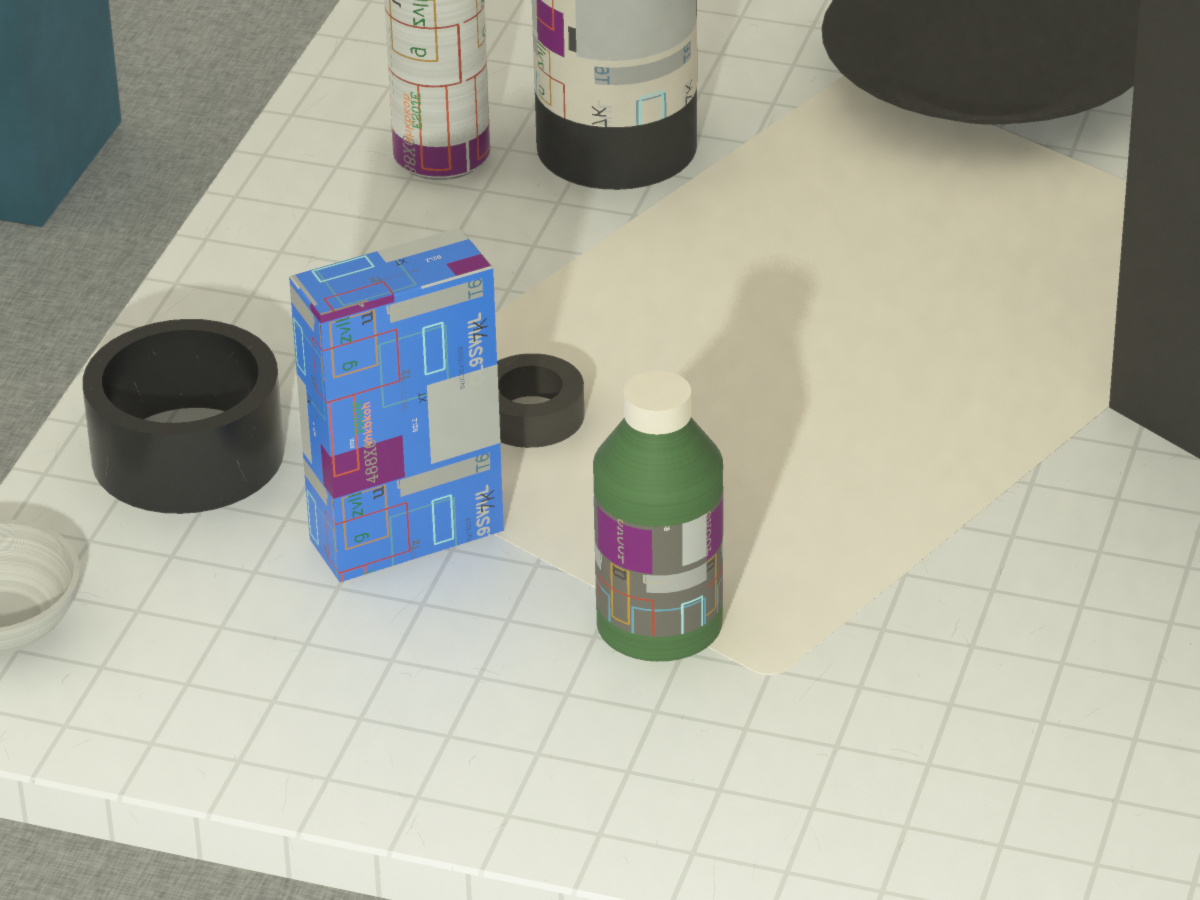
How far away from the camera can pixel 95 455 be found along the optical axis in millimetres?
1916

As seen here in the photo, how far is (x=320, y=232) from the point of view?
2095 mm

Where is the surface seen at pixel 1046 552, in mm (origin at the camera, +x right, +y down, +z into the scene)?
(212, 49, 1871)

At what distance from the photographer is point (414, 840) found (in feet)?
5.644

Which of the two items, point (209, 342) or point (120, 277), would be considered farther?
point (120, 277)

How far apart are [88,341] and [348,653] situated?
1.774m

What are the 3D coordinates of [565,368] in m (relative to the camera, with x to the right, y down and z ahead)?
(-0.017, -0.041, 1.962)

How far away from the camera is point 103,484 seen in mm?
1921

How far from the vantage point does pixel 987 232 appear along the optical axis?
208.4 cm

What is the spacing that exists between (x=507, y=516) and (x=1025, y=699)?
274 millimetres

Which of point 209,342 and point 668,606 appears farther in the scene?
point 209,342

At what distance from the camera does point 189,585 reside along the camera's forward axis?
1.862 meters

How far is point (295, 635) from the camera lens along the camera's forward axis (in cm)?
183.2

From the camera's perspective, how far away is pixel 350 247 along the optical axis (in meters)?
2.084

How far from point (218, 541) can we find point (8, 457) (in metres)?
1.564

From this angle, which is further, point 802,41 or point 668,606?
point 802,41

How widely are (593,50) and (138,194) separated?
1723mm
